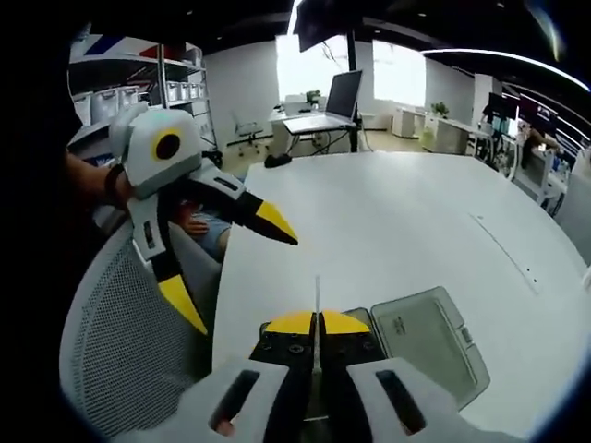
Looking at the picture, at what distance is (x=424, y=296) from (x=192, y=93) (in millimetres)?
3368

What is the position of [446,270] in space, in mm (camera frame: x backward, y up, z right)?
(-265, -80, 230)

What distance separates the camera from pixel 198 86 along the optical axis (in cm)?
215.5

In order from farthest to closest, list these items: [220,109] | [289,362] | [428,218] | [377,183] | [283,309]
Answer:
[220,109]
[377,183]
[428,218]
[283,309]
[289,362]

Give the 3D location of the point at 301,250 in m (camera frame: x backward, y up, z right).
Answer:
(-0.331, -0.046, -0.016)

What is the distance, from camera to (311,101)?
7.722ft

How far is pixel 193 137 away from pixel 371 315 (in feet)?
0.809

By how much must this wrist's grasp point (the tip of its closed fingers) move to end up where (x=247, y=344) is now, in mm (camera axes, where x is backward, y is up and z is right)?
(-72, -96, -90)

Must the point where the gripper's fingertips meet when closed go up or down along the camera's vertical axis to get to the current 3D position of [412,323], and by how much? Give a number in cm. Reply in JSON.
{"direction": "down", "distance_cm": 6.4}

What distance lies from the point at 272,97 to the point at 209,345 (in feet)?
14.523

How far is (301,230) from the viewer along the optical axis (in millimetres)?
374

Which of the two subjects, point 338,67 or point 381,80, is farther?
point 381,80

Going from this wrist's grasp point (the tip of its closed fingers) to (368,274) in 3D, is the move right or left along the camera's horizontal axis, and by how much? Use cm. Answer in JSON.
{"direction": "right", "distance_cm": 7.7}

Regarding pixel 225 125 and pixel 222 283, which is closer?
pixel 222 283

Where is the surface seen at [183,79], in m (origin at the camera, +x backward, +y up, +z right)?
(-2.105, 2.494, -2.207)

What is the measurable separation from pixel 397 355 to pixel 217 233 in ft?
2.231

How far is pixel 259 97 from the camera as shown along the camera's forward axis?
11.338 feet

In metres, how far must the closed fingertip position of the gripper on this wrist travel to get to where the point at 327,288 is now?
0.144

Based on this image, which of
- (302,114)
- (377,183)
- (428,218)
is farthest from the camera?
(302,114)

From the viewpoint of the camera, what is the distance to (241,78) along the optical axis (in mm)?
3145

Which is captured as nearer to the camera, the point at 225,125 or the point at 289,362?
the point at 289,362

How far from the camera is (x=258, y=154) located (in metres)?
3.325

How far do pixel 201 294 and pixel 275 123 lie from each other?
6.838 ft

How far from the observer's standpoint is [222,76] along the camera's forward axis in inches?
119.05

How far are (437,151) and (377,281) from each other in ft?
13.688

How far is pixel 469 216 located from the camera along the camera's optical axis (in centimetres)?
37.5

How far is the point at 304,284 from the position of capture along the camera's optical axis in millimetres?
274
